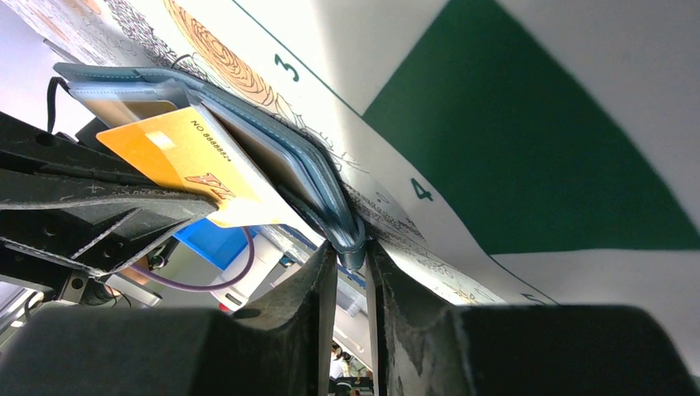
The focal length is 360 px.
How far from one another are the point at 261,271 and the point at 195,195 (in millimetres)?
627

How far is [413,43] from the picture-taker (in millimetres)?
43

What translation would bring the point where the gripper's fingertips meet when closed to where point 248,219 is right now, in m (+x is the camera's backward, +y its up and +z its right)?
(-0.047, 0.009, -0.057)

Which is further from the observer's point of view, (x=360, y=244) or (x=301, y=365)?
(x=360, y=244)

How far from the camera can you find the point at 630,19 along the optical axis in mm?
27

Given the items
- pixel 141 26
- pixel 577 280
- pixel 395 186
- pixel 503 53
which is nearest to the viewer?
pixel 503 53

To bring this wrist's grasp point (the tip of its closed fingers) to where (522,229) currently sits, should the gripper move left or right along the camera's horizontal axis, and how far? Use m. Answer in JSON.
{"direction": "right", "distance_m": 0.029}

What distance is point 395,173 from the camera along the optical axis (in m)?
0.08

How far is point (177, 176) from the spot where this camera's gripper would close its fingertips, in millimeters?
90

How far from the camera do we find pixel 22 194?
0.504ft

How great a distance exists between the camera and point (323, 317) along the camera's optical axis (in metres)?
0.10

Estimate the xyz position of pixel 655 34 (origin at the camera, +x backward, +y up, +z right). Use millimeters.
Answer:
(-26, 13, 22)

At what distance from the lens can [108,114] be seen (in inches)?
6.54

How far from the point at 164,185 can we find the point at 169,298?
93.6 cm

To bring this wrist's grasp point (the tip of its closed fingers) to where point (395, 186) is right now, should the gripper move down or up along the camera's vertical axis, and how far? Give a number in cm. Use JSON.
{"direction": "up", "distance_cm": 2.2}

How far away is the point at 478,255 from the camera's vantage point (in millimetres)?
81

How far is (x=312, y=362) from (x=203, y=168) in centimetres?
11.0

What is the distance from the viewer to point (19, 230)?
0.549 feet

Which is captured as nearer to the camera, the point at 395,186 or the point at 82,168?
the point at 395,186

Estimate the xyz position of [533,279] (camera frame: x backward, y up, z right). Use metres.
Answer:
(-0.071, -0.016, 0.036)

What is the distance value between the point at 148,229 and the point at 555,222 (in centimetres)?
20.3

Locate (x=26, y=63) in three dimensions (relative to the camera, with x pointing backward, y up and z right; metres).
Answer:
(-0.580, 0.228, -0.536)

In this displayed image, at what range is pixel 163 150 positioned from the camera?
0.499 ft

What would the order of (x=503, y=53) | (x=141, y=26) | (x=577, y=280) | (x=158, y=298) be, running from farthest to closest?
(x=158, y=298), (x=141, y=26), (x=577, y=280), (x=503, y=53)

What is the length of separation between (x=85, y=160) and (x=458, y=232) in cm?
18.2

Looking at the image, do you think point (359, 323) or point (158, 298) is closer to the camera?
point (359, 323)

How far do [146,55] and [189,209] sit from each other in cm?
7.4
